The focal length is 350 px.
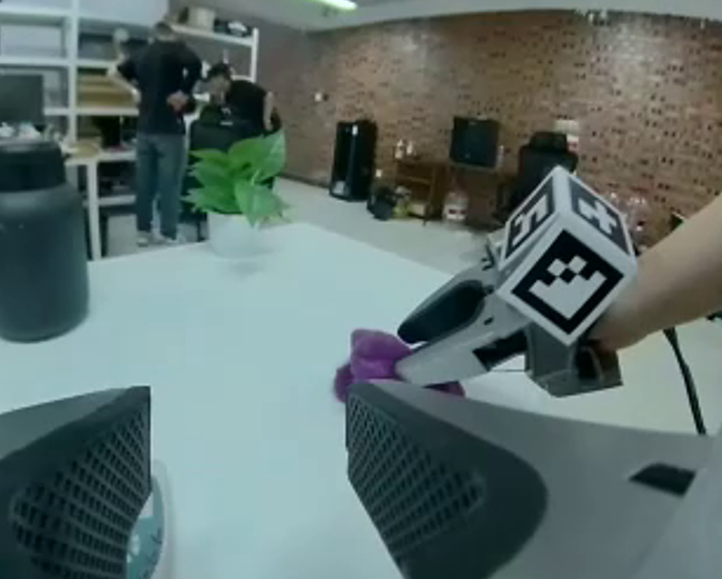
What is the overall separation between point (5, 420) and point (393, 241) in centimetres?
338.7

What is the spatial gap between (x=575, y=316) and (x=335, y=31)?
542.8cm

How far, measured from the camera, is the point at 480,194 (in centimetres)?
387.7

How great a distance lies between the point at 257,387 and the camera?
13.59 inches

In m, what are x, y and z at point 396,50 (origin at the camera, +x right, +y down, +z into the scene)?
(0.603, -2.954, 3.957)

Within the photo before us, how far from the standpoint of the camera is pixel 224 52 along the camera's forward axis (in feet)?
10.341

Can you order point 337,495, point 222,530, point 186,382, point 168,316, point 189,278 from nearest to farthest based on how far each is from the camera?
point 222,530 < point 337,495 < point 186,382 < point 168,316 < point 189,278

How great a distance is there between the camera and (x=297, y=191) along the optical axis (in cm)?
472.7

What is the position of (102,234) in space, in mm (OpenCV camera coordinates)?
(-1763, -319, 2006)

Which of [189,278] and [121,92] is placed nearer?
[189,278]

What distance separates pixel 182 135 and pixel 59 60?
144.1cm

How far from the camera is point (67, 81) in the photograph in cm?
194.8

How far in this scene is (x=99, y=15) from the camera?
1.921 metres

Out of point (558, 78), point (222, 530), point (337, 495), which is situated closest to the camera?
point (222, 530)

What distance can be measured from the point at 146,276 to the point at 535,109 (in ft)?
13.710

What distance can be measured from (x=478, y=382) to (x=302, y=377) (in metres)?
0.198

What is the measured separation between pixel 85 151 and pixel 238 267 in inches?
81.56

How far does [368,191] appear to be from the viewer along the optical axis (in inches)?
182.00

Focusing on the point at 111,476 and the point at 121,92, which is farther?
the point at 121,92

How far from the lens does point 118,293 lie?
42.9cm

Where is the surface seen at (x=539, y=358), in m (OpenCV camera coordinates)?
(0.127, 0.051, 0.260)

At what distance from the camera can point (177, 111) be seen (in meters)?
1.937

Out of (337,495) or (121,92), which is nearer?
(337,495)
